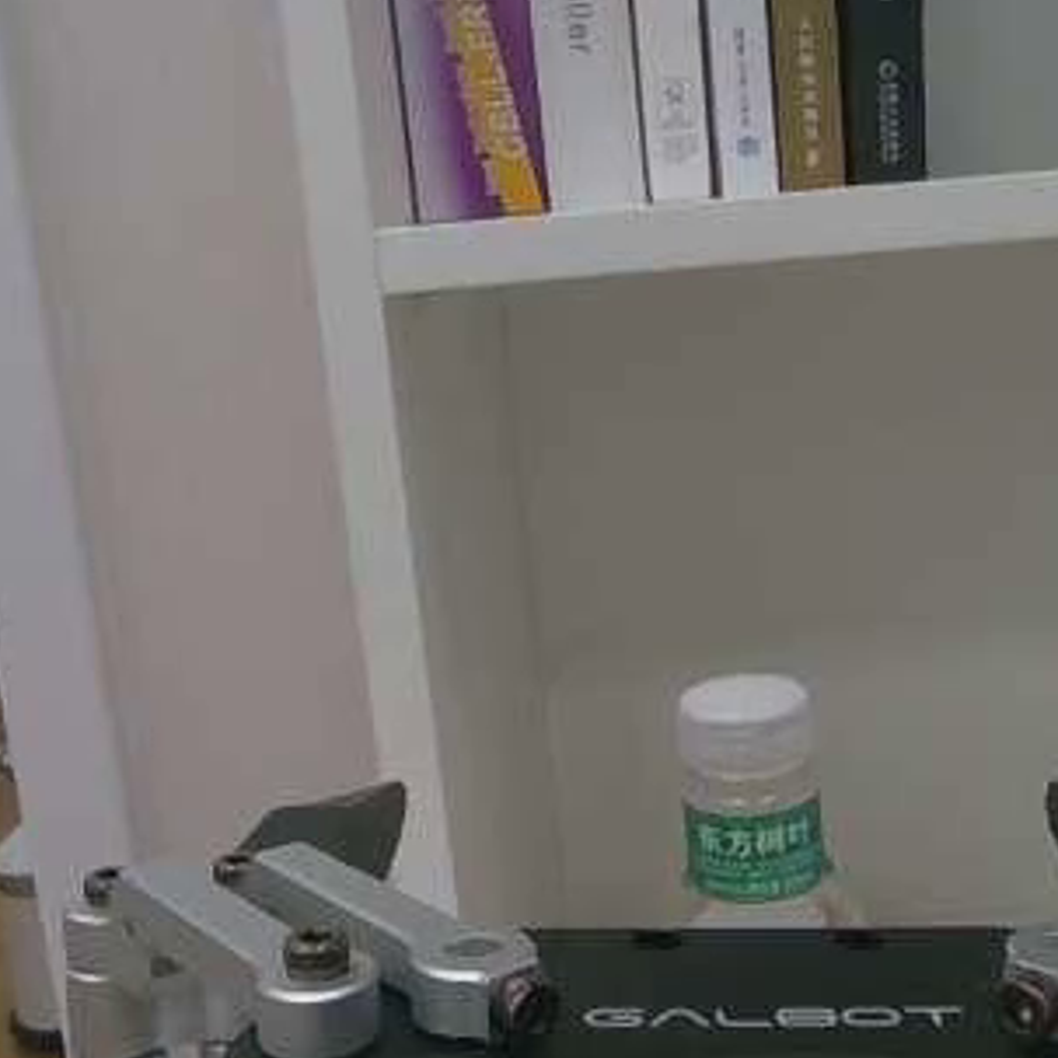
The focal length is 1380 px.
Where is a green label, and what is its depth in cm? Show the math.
Pixel: (741, 857)
Edge pixels: (691, 857), (827, 849)
Span in pixels = sqrt((827 - 691)**2 + (857 - 849)**2) = 136 px
Actual span ~ 4.0 cm
Distance from the camera = focal length * actual span / span in pixels = 1380 * 4.0 / 136 = 40.6 cm
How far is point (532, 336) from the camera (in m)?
0.622
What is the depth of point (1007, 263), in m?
0.610
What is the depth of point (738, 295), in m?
0.616
